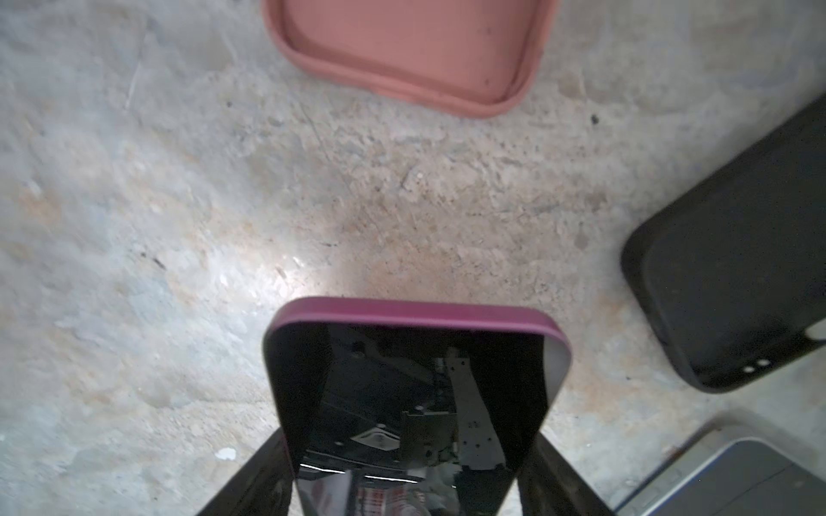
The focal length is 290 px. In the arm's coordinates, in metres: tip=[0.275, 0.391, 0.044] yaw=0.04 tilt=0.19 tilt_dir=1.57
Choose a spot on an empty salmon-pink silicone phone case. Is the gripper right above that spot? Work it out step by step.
Empty salmon-pink silicone phone case: at (402, 44)
Where the gripper would land: (394, 389)
Error right in the picture ≈ 0.004 m
Error up in the picture ≈ 0.113 m
Picture right, in the arm's axes = (cos(yaw), sin(yaw)) = (cos(0.04), sin(0.04)) = (0.999, 0.040)
Picture up, in the arm's axes = (-sin(yaw), cos(yaw)) = (-0.040, 0.999)
Move = error right × picture right + error up × picture up = 0.004 × (0.999, 0.040) + 0.113 × (-0.040, 0.999) = (-0.001, 0.113) m
Target = tip + move = (0.275, 0.391) + (-0.001, 0.113) = (0.274, 0.504) m
Distance to move = √((-0.001)² + 0.113²) = 0.113 m
Lined up (within 0.02 m)? 0.113 ≥ 0.02, so no
